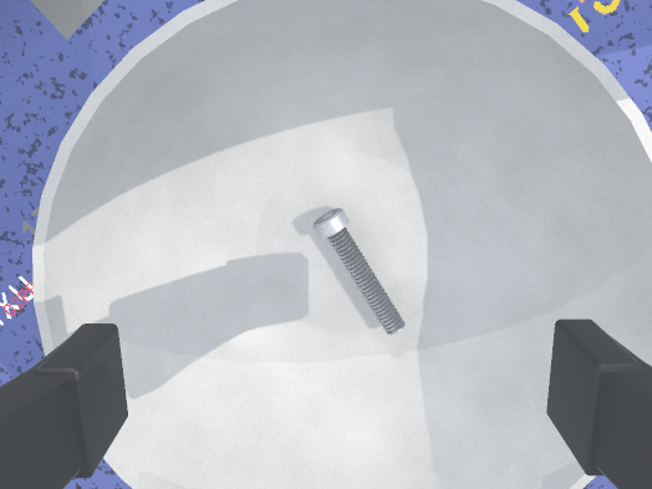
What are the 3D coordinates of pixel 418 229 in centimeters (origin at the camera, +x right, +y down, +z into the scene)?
(3.4, -0.5, 21.6)

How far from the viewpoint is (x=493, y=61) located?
0.536 ft

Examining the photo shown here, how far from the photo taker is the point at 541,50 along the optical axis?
14.6 cm

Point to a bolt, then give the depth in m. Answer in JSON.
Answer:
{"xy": [358, 268], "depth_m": 0.211}

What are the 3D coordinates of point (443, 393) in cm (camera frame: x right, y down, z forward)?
(4.3, 5.5, 21.7)

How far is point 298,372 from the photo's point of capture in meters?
0.23

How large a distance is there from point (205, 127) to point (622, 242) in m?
0.13

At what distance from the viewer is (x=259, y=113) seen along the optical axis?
0.19m

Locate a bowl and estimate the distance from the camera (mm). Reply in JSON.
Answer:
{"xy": [439, 205], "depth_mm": 213}

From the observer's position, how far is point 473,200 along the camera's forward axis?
20.9cm

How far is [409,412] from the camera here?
218 millimetres

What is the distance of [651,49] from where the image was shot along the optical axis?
20.0cm

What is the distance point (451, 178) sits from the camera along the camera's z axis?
0.21 m
